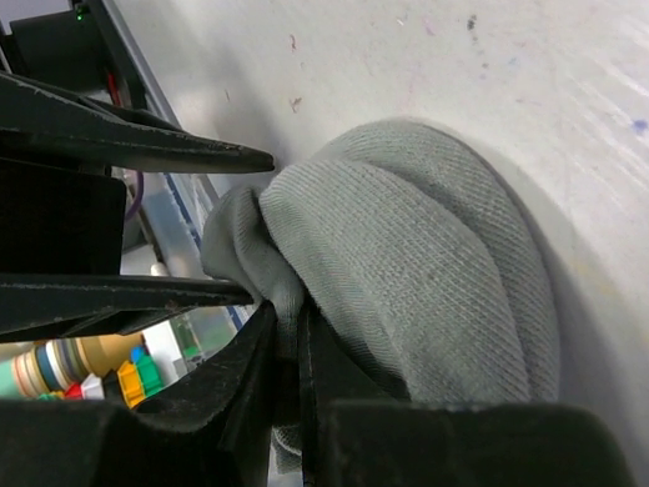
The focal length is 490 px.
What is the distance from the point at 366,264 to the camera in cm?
8.7

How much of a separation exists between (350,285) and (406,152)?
0.033m

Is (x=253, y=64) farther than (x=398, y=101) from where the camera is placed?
Yes

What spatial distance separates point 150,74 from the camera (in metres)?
0.297

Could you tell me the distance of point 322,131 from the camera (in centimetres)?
11.2

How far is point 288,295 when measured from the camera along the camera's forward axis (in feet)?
0.424

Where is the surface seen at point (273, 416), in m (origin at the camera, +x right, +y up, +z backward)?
(-0.013, -0.043, -0.120)

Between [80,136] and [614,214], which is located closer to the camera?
[614,214]

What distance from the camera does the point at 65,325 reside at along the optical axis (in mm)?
157

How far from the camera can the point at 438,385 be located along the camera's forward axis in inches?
3.16

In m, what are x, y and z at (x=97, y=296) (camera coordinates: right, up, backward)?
(-0.063, -0.015, -0.133)

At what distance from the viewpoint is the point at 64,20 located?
0.365 metres

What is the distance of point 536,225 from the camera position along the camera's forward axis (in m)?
0.065

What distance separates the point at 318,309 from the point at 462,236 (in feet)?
0.210

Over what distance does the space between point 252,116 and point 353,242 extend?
0.079m

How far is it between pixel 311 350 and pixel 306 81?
2.33 inches

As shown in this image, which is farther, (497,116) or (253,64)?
(253,64)

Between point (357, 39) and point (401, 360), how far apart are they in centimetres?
5.7

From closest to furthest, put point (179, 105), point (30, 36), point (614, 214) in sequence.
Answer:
point (614, 214) < point (179, 105) < point (30, 36)

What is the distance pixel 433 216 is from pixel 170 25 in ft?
0.585

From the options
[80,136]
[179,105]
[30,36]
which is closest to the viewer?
[80,136]

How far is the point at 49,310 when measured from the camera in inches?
5.19

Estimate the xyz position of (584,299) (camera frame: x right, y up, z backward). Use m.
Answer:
(0.032, -0.007, -0.062)
